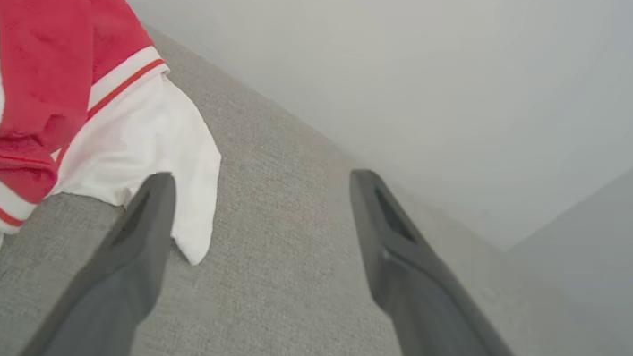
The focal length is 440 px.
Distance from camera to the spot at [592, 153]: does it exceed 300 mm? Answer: yes
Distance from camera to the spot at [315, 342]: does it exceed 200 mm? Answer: yes
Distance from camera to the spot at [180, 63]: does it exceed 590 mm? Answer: no
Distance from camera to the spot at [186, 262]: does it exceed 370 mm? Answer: no
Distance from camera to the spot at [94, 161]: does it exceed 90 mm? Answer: yes
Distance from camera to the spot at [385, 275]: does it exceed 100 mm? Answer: no
